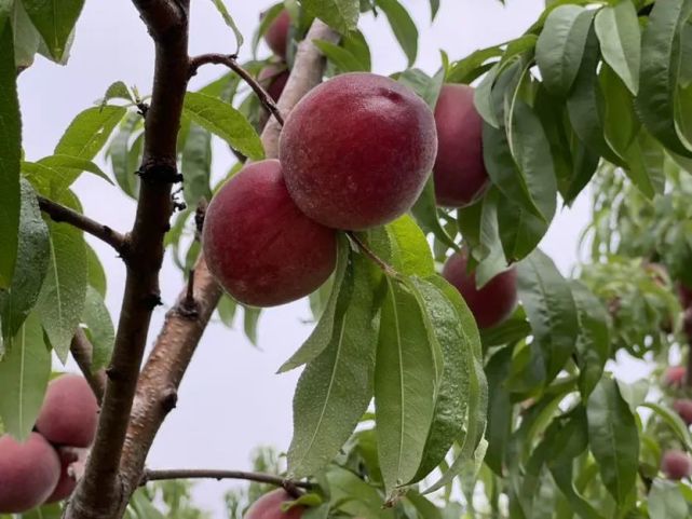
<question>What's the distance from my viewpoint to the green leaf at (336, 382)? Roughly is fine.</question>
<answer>about 28 in</answer>
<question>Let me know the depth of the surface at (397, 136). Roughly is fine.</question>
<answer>about 27 in</answer>
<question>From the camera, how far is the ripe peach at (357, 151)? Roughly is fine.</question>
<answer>about 27 in</answer>
